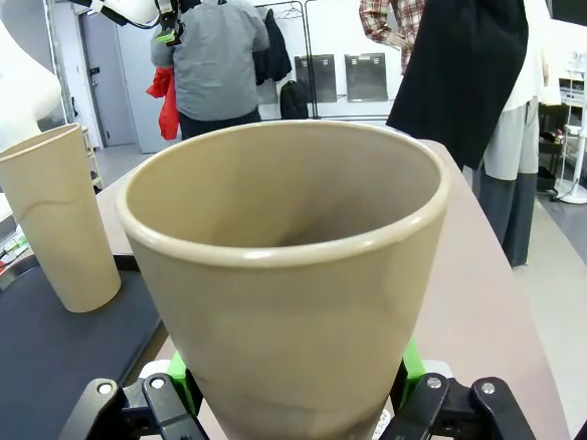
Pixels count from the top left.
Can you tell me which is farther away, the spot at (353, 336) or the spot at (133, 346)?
The spot at (133, 346)
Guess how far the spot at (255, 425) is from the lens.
95 millimetres
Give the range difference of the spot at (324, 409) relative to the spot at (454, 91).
-1103 millimetres
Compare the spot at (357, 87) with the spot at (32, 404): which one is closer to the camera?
The spot at (32, 404)
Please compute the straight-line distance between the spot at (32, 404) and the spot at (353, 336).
276 millimetres
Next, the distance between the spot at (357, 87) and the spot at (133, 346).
3957 millimetres
